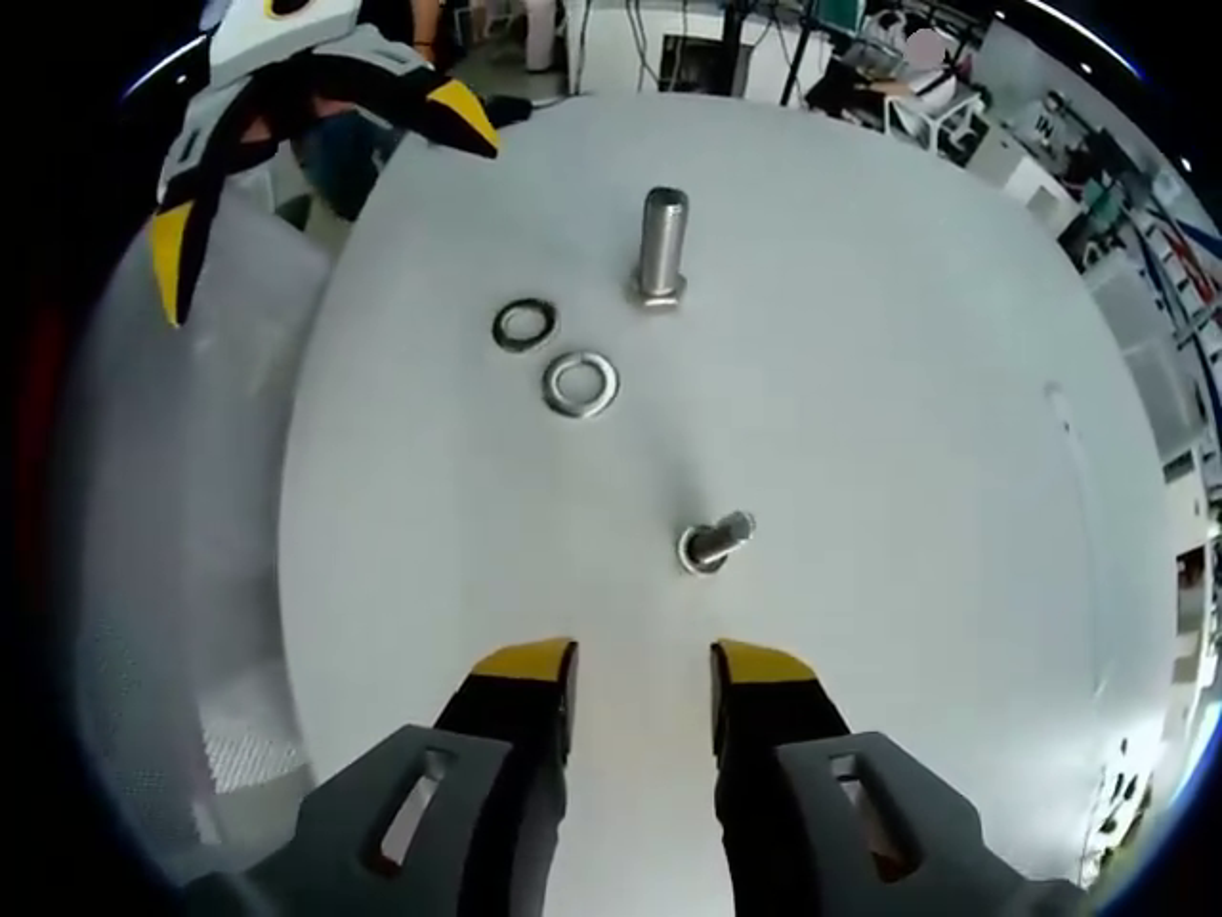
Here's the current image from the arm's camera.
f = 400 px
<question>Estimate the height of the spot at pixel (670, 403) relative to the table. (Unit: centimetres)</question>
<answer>Its height is 0.0 centimetres.</answer>
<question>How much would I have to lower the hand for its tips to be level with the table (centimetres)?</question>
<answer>The tips are 2.5 centimetres up.</answer>
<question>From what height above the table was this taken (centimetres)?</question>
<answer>The camera is at 16.3 centimetres.</answer>
